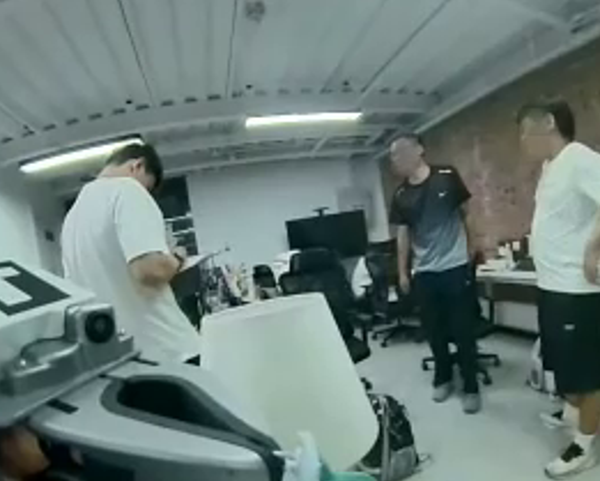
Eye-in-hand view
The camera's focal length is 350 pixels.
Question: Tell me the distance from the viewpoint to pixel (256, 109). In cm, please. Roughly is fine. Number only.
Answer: 381

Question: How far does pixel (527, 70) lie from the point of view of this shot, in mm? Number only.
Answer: 2786

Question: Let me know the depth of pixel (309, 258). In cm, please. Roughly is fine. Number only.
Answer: 273

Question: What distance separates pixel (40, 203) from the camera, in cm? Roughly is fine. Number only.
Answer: 400

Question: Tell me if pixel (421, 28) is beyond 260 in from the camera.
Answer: no

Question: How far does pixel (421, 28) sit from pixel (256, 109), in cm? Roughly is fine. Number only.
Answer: 185

